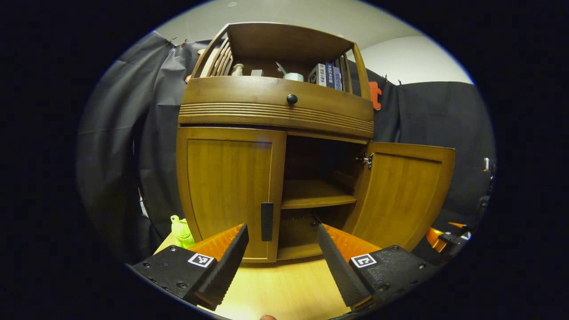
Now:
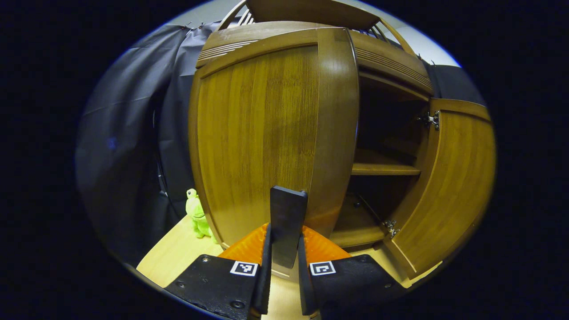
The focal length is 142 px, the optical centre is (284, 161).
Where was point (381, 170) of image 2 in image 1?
[316, 203]
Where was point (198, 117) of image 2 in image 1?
[187, 171]
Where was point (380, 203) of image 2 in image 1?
[331, 222]
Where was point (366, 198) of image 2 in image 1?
[321, 218]
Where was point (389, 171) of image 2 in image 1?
[323, 203]
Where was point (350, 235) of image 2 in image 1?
[310, 247]
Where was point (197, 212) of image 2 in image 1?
[183, 234]
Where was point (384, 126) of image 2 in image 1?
[332, 160]
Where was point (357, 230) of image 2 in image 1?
[312, 244]
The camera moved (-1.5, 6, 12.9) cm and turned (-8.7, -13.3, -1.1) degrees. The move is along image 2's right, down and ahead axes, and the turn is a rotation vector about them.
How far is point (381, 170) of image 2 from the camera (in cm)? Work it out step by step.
Same point in image 1: (316, 203)
Lens distortion: too large to triangulate
Depth ≈ 23.1 cm
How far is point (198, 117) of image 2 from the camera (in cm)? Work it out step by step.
Same point in image 1: (187, 171)
Lens distortion: too large to triangulate
Depth ≈ 20.0 cm
